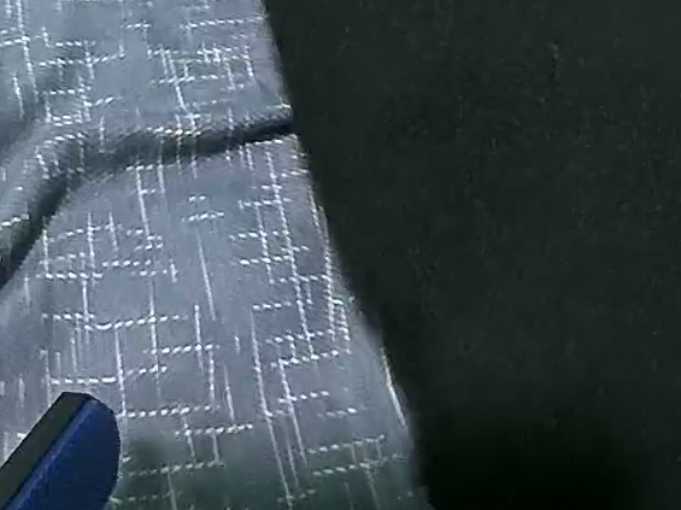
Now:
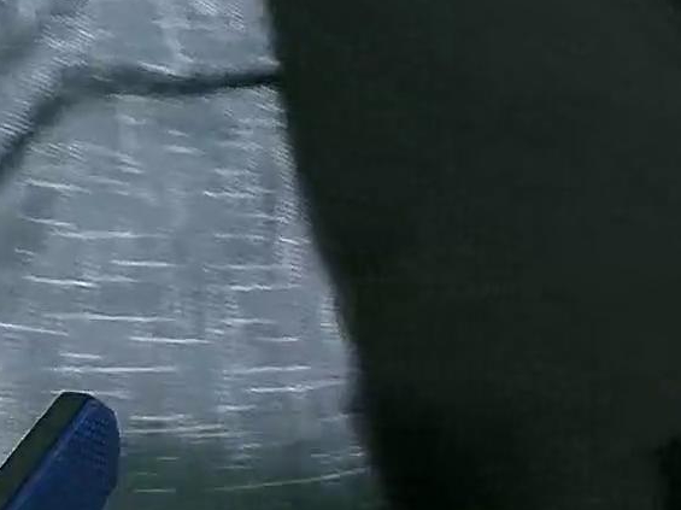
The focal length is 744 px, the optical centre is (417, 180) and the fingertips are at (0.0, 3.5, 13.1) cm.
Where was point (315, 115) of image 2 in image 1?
[343, 152]
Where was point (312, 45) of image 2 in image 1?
[329, 79]
